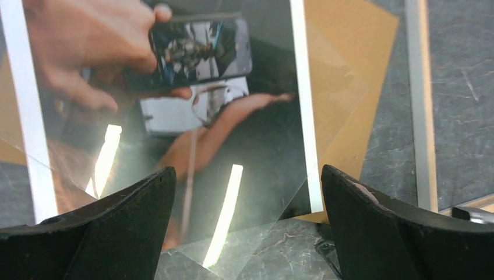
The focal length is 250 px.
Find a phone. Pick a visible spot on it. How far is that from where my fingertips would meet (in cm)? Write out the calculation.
Where the fingertips would meet: pixel (247, 172), depth ≈ 14.9 cm
Phone: pixel (200, 43), depth ≈ 27.0 cm
Ahead = object depth - fingertip depth = 27.0 - 14.9 = 12.1 cm
Right of the fingertips ≈ -5.3 cm
Down from the fingertips ≈ -12.3 cm
Total distance = sqrt(ahead^2 + right^2 + down^2) = sqrt(12.1^2 + (-5.3)^2 + (-12.3)^2) = 18.0 cm
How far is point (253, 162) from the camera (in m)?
0.296
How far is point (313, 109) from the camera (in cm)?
31.7
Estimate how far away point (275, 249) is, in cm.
31.2
